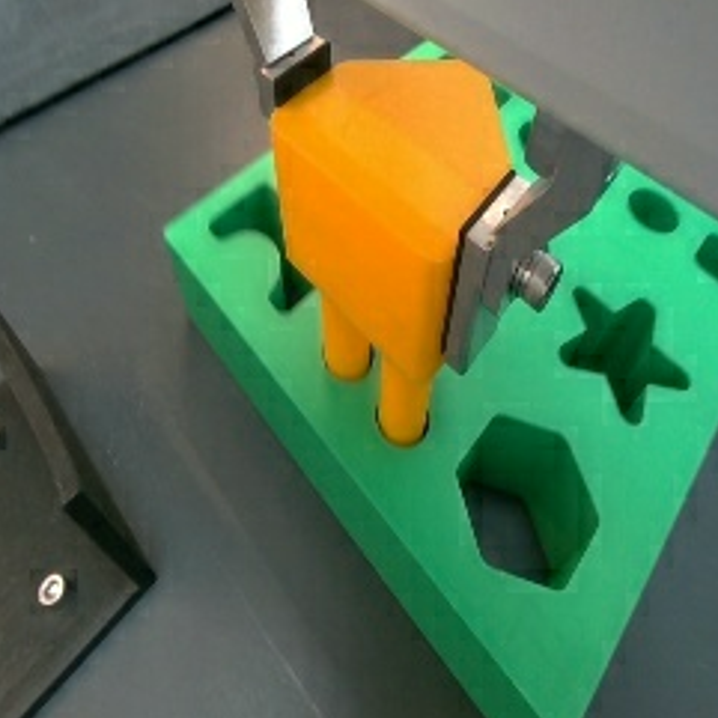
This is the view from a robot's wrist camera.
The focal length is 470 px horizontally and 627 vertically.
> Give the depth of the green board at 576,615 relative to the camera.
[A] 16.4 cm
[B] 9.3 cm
A
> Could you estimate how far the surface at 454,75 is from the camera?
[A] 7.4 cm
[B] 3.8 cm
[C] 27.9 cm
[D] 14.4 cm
D
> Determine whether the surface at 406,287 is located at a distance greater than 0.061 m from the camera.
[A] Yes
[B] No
A
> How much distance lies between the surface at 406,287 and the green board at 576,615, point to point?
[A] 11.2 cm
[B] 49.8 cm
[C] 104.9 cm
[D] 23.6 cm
A
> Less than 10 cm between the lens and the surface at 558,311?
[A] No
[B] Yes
A
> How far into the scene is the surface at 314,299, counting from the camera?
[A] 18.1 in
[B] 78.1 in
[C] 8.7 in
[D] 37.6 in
C
